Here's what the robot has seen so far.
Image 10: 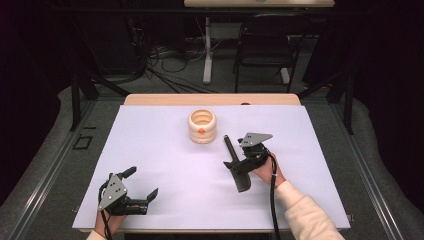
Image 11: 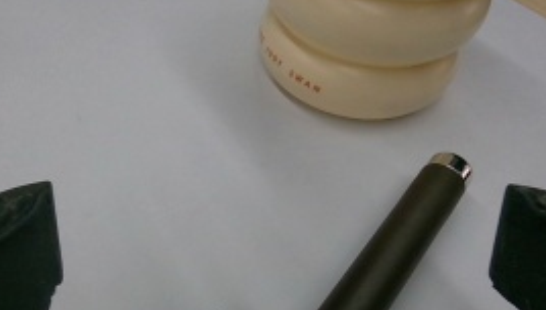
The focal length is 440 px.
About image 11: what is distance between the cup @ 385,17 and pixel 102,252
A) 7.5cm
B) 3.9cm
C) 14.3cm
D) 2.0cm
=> C) 14.3cm
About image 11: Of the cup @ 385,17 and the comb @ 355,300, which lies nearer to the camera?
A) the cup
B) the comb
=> B) the comb
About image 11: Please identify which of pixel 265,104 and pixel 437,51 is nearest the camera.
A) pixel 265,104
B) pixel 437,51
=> B) pixel 437,51
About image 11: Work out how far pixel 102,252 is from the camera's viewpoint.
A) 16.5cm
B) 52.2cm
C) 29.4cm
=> A) 16.5cm
